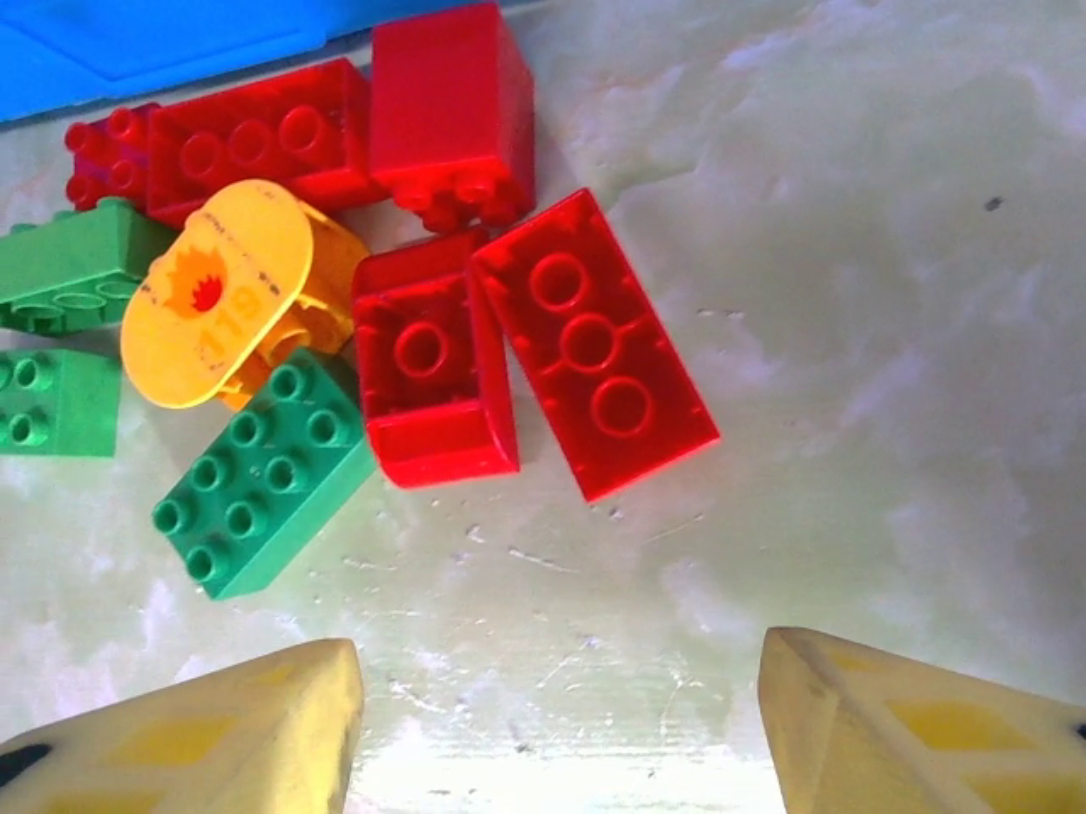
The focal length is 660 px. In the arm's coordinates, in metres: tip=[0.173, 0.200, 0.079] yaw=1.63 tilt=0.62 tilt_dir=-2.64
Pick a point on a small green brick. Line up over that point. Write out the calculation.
Small green brick: at (292, 457)
Going straight down, the gripper lands at: (642, 590)
Gap right in the image ~ -0.081 m
Gap up in the image ~ 0.034 m
Image right, in the arm's axes = (cos(yaw), sin(yaw)) = (cos(1.63), sin(1.63)) = (-0.059, 0.998)
Image up, in the arm's axes = (-sin(yaw), cos(yaw)) = (-0.998, -0.059)
Move = gap right * image right + gap up * image up = -0.081 * (-0.059, 0.998) + 0.034 * (-0.998, -0.059) = (-0.029, -0.083) m
Goal = tip + move = (0.173, 0.200) + (-0.029, -0.083) = (0.144, 0.117) m
Length of the move = sqrt((-0.029)**2 + (-0.083)**2) = 0.088 m
Lined up before the move (within 0.02 m)? 0.088 >= 0.02, so no
